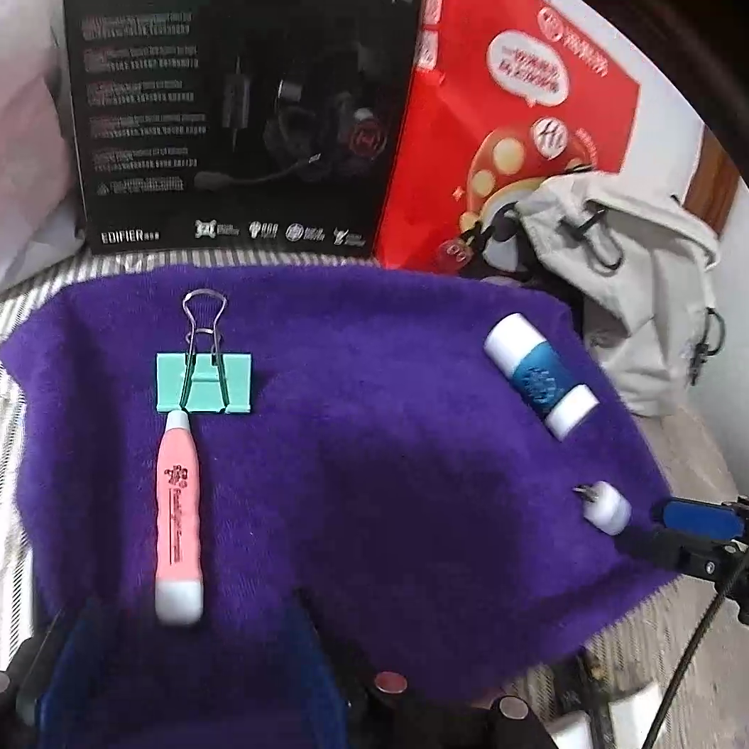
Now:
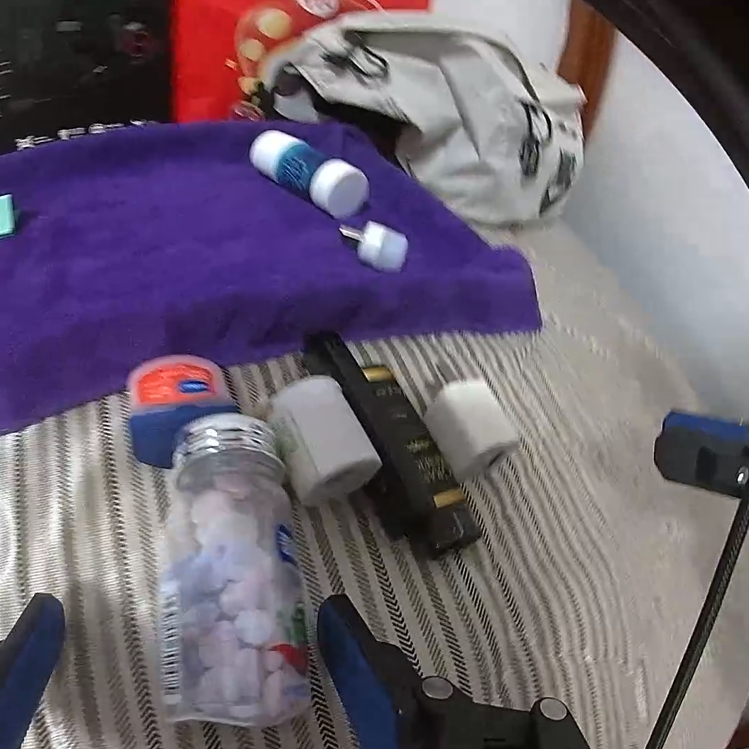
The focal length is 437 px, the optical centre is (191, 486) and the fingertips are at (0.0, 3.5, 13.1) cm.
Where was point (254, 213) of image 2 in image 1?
[506, 437]
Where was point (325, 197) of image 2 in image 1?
[565, 429]
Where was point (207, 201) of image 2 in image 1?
[457, 405]
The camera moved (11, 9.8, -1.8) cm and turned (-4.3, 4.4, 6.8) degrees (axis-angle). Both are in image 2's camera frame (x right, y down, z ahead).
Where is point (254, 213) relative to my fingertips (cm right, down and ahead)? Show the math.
In image 1: (506, 437)
Lens distortion: too large to triangulate
Estimated depth ≈ 21.8 cm
Right of the camera ≈ 3.7 cm
Down from the camera ≈ -16.0 cm
From the fingertips = (right, down, depth) − fingertips = (3.7, -16.0, 21.8) − (0.0, 3.5, 13.1) = (3.7, -19.5, 8.7) cm
If I closed now, would that point be between the fingertips? no
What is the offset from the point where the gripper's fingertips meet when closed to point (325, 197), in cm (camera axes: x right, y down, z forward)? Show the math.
In image 1: (565, 429)
Lens distortion: too large to triangulate
Estimated depth ≈ 20.4 cm
Right of the camera ≈ 7.7 cm
Down from the camera ≈ -16.7 cm
From the fingertips = (right, down, depth) − fingertips = (7.7, -16.7, 20.4) − (0.0, 3.5, 13.1) = (7.7, -20.2, 7.3) cm
If I closed now, would that point be between the fingertips? no
